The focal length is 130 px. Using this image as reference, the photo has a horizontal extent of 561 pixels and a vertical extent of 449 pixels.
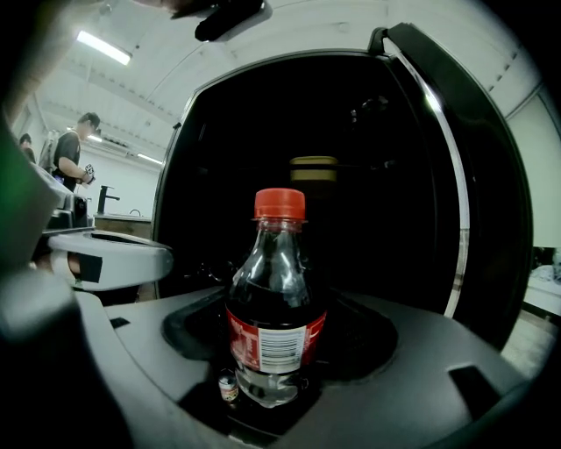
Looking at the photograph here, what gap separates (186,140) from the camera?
18.9 cm

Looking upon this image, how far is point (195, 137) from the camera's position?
0.20 meters

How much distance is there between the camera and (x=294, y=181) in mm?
266

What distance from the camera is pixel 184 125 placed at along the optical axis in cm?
17.5

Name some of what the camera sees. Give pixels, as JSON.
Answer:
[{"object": "soda bottle", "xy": [275, 298]}, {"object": "dark open fridge", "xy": [376, 174]}]

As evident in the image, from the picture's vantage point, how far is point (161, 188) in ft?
0.56

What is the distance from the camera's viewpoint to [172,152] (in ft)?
0.56
